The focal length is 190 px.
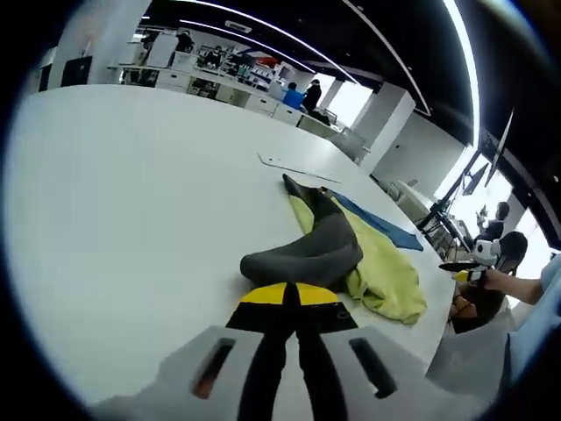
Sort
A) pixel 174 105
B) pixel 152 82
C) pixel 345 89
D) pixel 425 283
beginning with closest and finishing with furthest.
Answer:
pixel 425 283 < pixel 174 105 < pixel 152 82 < pixel 345 89

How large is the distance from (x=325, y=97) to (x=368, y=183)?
618.9 cm

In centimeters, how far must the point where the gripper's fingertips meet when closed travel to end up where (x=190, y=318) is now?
10.3

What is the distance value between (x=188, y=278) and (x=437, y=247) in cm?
225.1

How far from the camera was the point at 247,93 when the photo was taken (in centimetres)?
192.3

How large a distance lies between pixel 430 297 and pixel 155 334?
56.4 cm

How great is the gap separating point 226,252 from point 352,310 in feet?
0.627

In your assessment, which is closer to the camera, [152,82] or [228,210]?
[228,210]

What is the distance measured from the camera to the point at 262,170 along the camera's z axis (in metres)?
0.415

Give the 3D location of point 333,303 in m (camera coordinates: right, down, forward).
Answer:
(0.024, 0.052, 0.086)

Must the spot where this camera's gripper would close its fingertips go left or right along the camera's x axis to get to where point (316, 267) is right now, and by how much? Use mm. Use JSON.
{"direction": "right", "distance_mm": 33}

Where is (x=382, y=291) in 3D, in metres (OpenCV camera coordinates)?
(0.141, 0.128, 0.231)

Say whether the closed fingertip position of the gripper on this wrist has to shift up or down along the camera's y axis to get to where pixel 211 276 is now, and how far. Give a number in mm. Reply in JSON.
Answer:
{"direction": "down", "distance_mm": 25}

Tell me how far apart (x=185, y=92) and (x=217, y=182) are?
6.681 feet

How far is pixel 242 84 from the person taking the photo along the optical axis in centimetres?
231.8

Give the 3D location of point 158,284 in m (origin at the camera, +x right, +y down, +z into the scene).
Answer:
(-0.128, 0.077, 0.135)

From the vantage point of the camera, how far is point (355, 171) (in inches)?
35.21

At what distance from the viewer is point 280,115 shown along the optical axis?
2.267m

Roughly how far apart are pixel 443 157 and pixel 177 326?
210.42 inches

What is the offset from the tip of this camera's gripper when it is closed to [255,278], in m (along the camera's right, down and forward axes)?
(-0.029, 0.018, 0.040)

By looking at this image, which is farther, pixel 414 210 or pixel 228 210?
pixel 414 210

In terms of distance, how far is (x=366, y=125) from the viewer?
3974 mm

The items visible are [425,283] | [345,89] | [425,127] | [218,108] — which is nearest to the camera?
[425,283]

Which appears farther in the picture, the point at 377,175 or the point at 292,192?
the point at 377,175

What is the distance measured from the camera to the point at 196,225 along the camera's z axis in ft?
0.707

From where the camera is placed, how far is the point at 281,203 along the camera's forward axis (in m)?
0.347

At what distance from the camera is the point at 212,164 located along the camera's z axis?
0.338 meters
